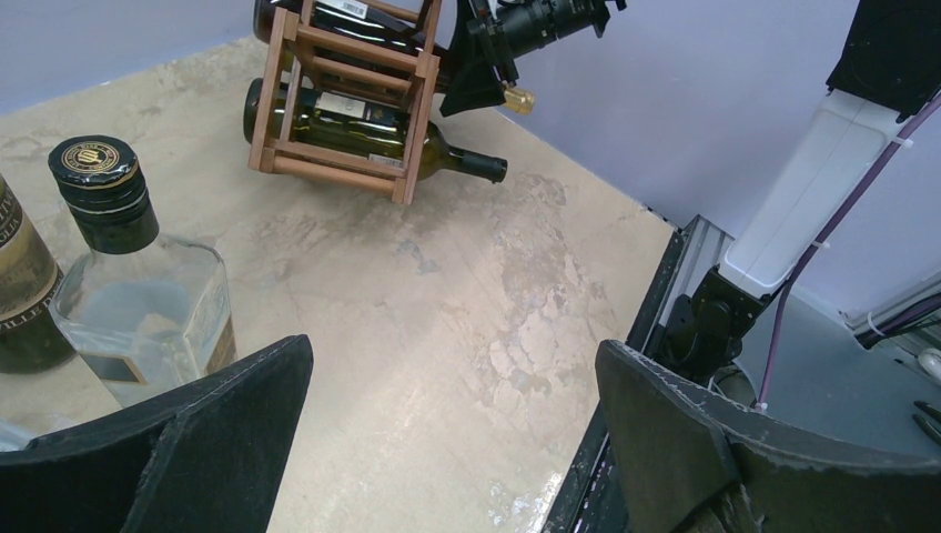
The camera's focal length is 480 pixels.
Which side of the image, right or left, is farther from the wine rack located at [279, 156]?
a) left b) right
b
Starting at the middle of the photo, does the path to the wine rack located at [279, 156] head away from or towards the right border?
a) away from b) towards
a
